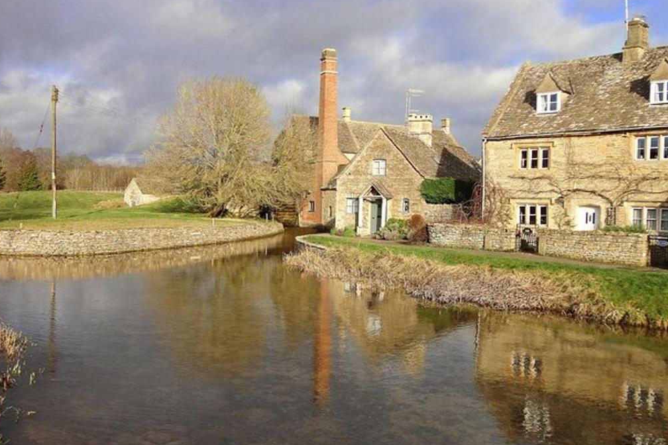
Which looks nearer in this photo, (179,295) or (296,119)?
(179,295)

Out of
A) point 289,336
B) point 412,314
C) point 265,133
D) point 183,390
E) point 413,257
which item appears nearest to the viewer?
point 183,390

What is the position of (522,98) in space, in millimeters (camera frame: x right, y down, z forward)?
(10240, -6747, 33031)

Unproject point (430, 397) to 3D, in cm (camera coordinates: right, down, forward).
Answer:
(193, 351, 1212)

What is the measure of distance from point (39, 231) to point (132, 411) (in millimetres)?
25787

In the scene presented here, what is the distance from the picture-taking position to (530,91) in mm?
33066

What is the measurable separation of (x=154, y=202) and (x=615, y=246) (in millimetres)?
55853

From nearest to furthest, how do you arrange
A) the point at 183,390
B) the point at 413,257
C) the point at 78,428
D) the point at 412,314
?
1. the point at 78,428
2. the point at 183,390
3. the point at 412,314
4. the point at 413,257

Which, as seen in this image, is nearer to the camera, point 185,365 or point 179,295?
point 185,365

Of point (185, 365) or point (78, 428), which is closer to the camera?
point (78, 428)

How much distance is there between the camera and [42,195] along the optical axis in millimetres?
69240

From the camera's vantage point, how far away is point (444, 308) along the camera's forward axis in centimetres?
2108

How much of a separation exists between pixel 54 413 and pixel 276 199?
4158cm

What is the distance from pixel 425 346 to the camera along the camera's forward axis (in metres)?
16.1

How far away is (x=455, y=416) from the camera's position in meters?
11.2

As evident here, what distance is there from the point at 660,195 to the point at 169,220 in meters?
31.9

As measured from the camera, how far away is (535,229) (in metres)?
29.4

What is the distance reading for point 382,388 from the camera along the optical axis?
1261 centimetres

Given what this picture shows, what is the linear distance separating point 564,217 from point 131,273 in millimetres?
20746

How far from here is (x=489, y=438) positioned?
10.2 metres

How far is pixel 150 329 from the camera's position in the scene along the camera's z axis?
1712 centimetres

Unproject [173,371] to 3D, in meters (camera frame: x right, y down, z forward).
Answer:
(-3.54, 3.29, 13.38)

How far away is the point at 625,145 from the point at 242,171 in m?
29.5
